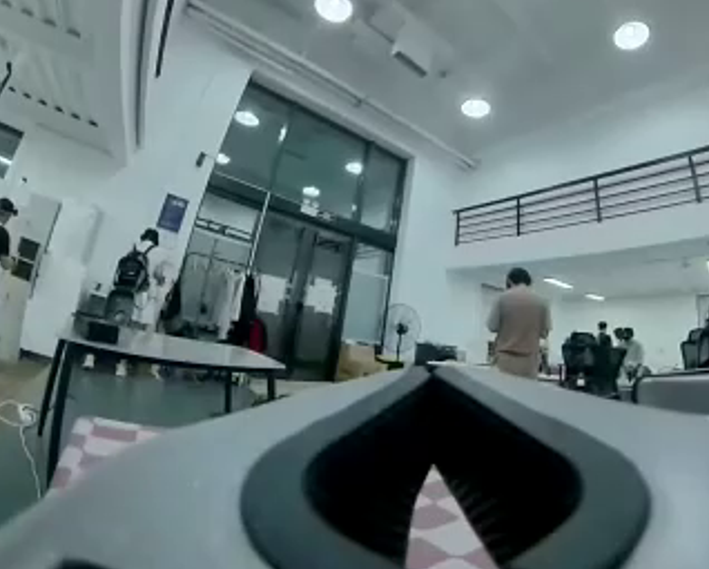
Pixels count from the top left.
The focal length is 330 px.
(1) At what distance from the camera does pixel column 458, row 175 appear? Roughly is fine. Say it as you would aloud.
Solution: Seven hundred fifteen centimetres
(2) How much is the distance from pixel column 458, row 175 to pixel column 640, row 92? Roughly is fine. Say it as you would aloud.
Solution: Four hundred twenty-four centimetres
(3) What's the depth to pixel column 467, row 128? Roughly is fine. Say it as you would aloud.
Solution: Six hundred forty-two centimetres
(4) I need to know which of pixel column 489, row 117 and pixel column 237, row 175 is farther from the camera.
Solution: Pixel column 489, row 117
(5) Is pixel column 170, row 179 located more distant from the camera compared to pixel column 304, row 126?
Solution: Nope
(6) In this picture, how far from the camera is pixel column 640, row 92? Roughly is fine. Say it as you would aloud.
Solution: Three hundred eighty-one centimetres
